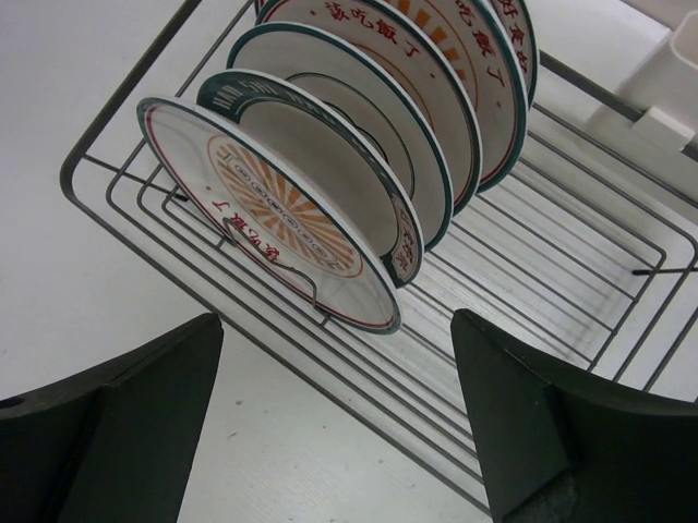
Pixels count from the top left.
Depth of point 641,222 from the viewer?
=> It's roughly 360 mm from the lens.
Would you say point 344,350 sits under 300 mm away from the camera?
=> no
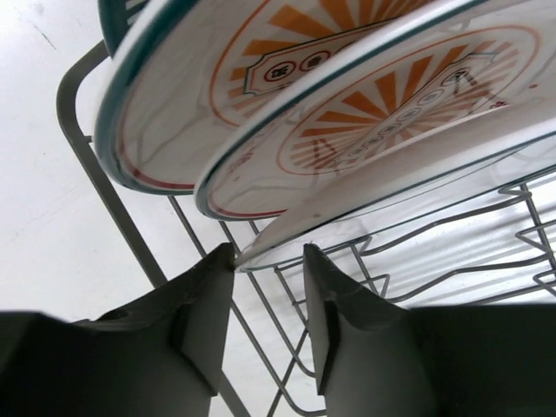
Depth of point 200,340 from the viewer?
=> It's roughly 86 mm from the lens.
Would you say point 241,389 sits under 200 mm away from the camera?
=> no
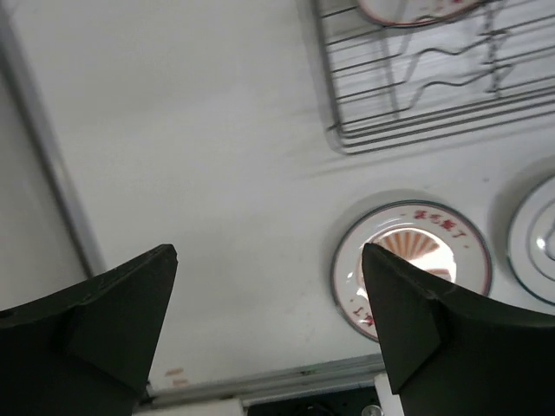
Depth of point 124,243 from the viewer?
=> It's roughly 486 mm from the lens.
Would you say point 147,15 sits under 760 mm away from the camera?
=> yes
